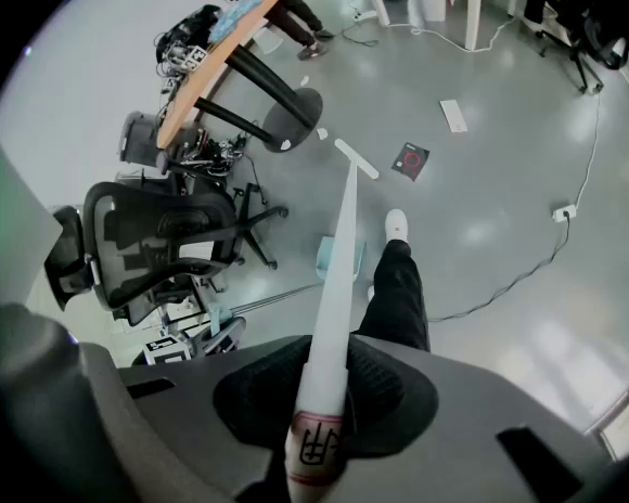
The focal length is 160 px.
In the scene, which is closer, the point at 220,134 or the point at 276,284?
the point at 276,284

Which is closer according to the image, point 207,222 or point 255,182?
point 207,222

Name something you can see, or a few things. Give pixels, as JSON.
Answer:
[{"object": "pole", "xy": [335, 288]}]

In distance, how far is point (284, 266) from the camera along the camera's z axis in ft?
3.724

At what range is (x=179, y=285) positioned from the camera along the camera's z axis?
1.777 m

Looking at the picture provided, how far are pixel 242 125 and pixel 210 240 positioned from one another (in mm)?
847

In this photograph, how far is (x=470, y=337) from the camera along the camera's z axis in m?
0.568

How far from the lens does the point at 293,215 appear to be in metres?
1.066

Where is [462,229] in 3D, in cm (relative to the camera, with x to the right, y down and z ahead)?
(68.3, -10.7, 58.7)

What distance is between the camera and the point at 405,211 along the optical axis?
28.49 inches

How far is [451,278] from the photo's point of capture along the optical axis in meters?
0.625

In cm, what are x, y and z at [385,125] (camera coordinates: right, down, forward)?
(37.8, -69.9, 71.9)

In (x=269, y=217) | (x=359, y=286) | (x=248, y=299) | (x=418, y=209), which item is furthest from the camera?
(x=248, y=299)

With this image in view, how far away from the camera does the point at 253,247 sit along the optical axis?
42.95 inches

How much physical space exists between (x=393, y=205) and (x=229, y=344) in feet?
2.757

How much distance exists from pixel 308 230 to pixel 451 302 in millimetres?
892

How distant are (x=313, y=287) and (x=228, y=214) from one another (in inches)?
25.50

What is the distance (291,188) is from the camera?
1.064 meters
